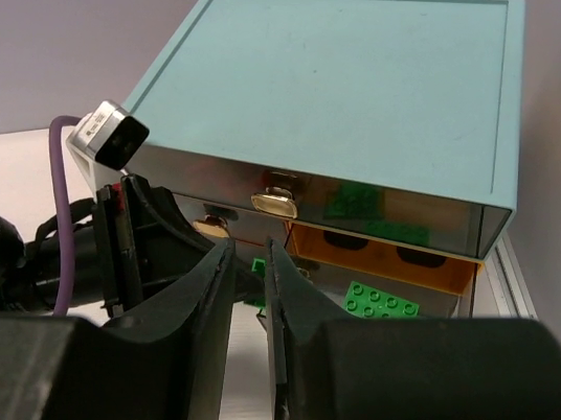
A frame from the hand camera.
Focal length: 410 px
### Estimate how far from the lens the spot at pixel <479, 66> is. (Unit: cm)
I'd say 33.2 cm.

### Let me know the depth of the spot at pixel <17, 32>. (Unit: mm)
576 mm from the camera.

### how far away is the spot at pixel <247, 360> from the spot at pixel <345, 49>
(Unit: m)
Roughly 0.341 m.

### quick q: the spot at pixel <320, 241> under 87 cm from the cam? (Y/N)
Y

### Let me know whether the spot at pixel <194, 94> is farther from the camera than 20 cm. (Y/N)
Y

